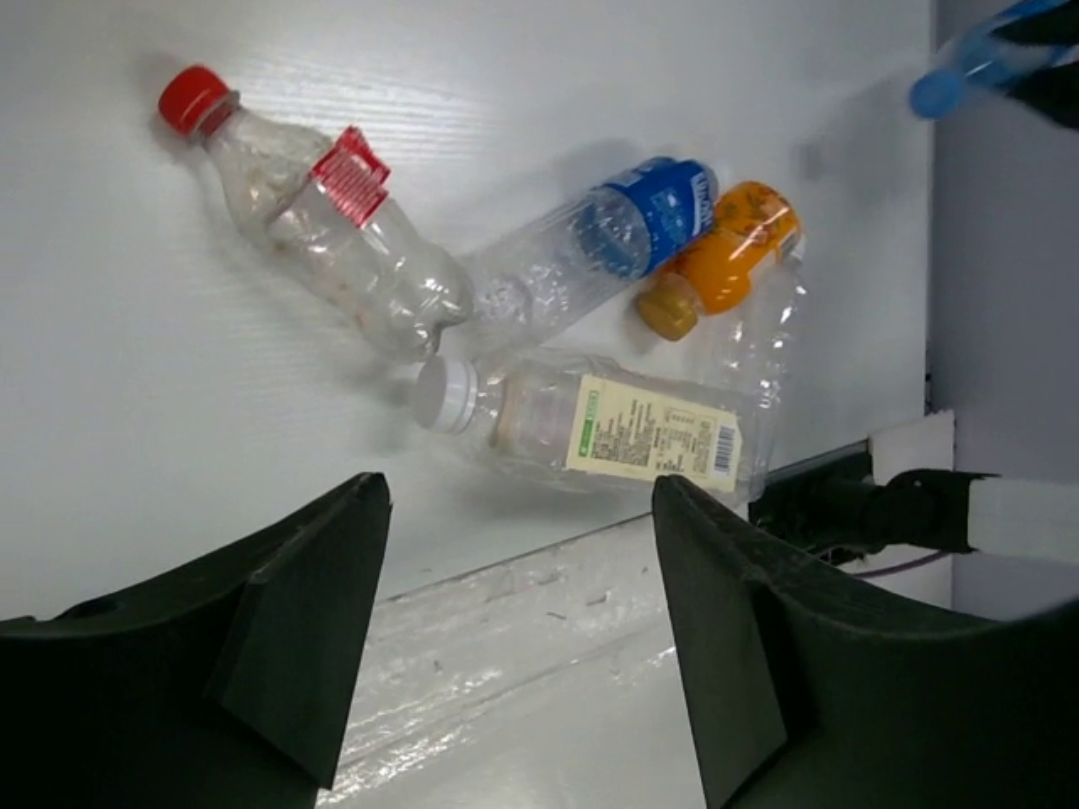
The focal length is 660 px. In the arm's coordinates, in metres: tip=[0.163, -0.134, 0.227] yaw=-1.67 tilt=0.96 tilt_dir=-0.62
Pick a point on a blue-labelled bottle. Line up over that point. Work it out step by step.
Blue-labelled bottle: at (567, 262)
Where the gripper would land: (275, 413)
Gap right in the image ≈ 0.174 m
Gap up in the image ≈ 0.086 m
Image right, in the arm's axes = (cos(yaw), sin(yaw)) = (cos(-1.67), sin(-1.67)) = (-0.099, -0.995)
Image up, in the arm's axes = (-sin(yaw), cos(yaw)) = (0.995, -0.099)
Move = gap right × image right + gap up × image up = 0.174 × (-0.099, -0.995) + 0.086 × (0.995, -0.099) = (0.068, -0.182) m
New position = tip + move = (0.163, -0.134) + (0.068, -0.182) = (0.231, -0.316) m
Distance to move = √(0.068² + (-0.182)²) = 0.194 m
Already lined up (within 0.02 m)? 0.194 ≥ 0.02, so no
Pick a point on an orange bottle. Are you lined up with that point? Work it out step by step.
Orange bottle: at (754, 236)
Where the gripper would land: (275, 413)
Gap right in the image ≈ 0.298 m
Gap up in the image ≈ 0.105 m
Image right, in the arm's axes = (cos(yaw), sin(yaw)) = (cos(-1.67), sin(-1.67)) = (-0.099, -0.995)
Image up, in the arm's axes = (-sin(yaw), cos(yaw)) = (0.995, -0.099)
Move = gap right × image right + gap up × image up = 0.298 × (-0.099, -0.995) + 0.105 × (0.995, -0.099) = (0.075, -0.307) m
New position = tip + move = (0.163, -0.134) + (0.075, -0.307) = (0.238, -0.441) m
Distance to move = √(0.075² + (-0.307)²) = 0.316 m
Lined up (within 0.02 m)? 0.316 ≥ 0.02, so no
